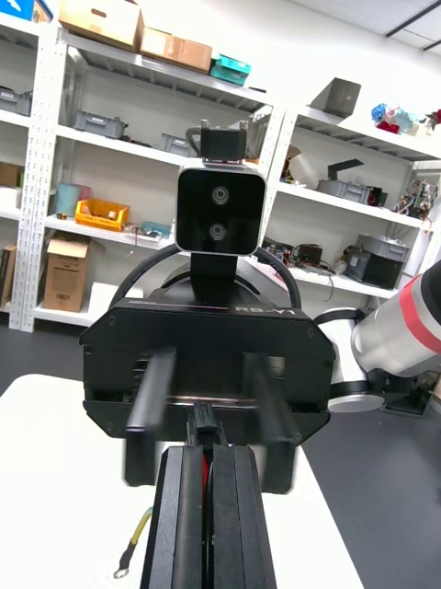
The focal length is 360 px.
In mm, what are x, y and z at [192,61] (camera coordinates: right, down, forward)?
(-142, -1323, 2038)

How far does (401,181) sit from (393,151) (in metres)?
0.31

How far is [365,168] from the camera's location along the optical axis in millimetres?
2862

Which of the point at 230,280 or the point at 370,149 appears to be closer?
the point at 230,280

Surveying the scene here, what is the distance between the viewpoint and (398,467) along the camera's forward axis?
2082mm

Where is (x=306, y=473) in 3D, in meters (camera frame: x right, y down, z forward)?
(0.206, 0.418, 0.829)

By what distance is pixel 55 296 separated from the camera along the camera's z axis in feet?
8.08

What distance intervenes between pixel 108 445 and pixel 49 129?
2042 millimetres

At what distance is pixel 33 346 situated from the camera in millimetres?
2239

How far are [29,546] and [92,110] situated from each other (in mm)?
2637

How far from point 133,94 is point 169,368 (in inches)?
110.22

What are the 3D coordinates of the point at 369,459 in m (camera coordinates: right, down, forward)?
(0.886, 0.970, 2.079)

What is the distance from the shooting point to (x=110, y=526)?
586mm

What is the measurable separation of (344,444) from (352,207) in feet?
5.23

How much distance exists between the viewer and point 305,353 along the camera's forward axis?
0.17m

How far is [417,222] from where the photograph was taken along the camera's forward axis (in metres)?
2.68

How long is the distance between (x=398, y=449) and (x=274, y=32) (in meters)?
2.90

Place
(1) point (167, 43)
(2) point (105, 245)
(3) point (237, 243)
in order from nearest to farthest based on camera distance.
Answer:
(3) point (237, 243) → (1) point (167, 43) → (2) point (105, 245)

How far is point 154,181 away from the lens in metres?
2.65

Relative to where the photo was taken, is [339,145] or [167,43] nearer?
[167,43]

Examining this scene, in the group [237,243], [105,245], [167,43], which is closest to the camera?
[237,243]

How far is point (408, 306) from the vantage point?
0.37m
